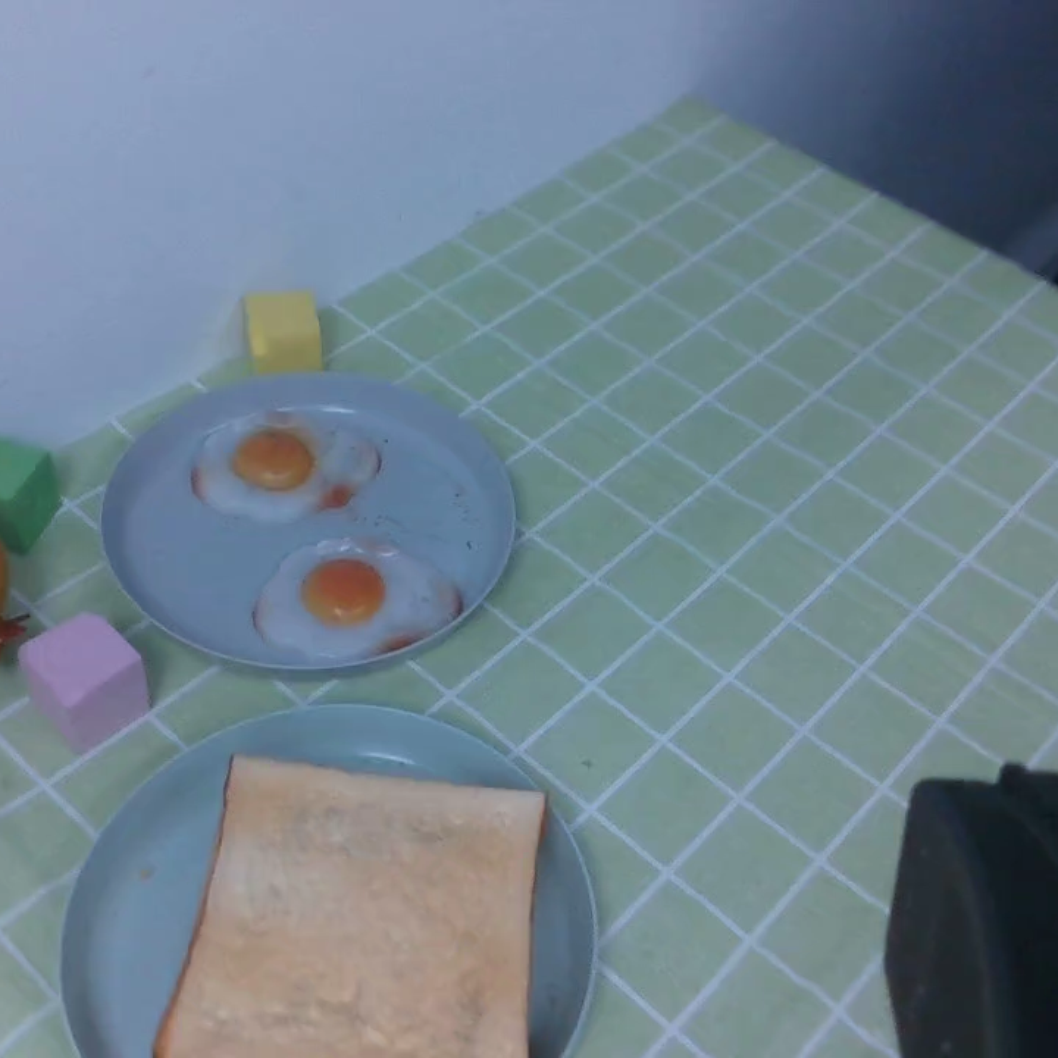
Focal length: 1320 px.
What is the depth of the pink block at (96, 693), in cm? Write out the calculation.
Physical size ≈ 4.7 cm
Opposite edges: (55, 628), (119, 730)
Apparent size = √((119 − 55)² + (730 − 628)²) = 120 px
Distance = focal length × physical size / apparent size = 1320 × 4.7 / 120 = 51.7 cm
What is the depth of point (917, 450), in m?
0.685
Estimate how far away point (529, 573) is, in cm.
60.9
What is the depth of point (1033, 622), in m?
0.613
